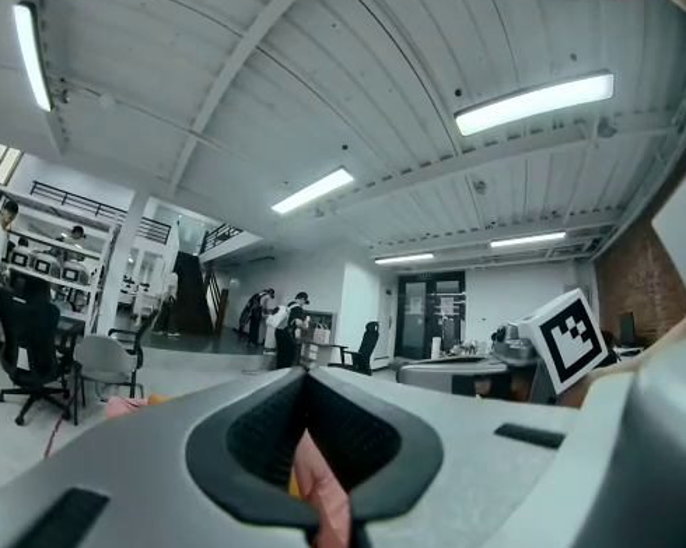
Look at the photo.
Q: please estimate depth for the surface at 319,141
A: 1.88 m
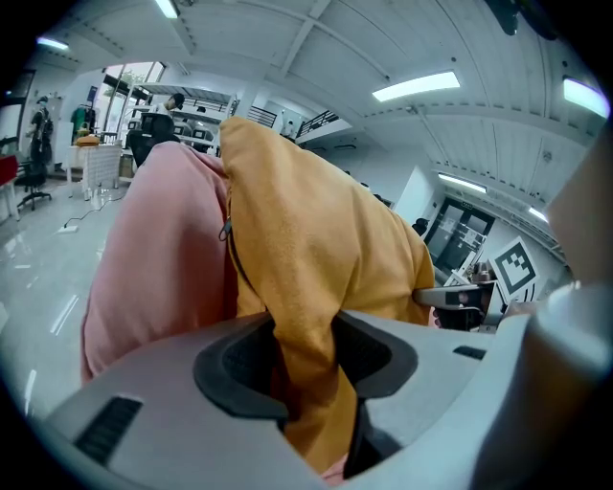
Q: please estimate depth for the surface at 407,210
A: 3.16 m
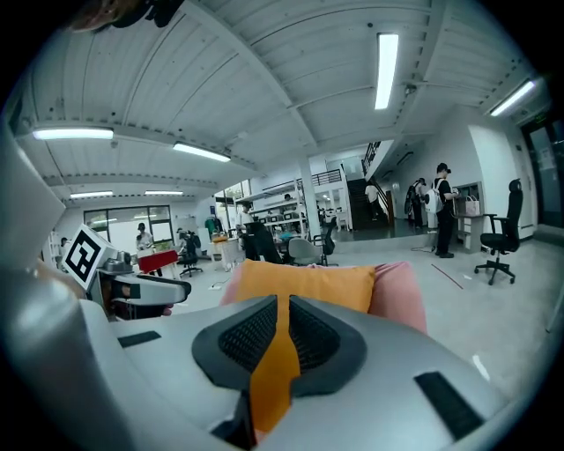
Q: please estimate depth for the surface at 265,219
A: 3.37 m
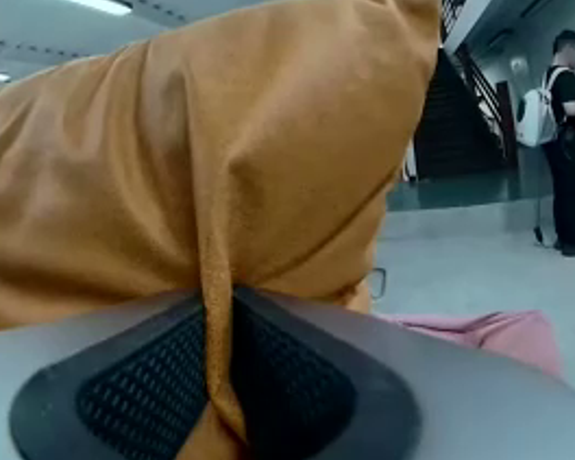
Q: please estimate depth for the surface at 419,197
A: 3.86 m
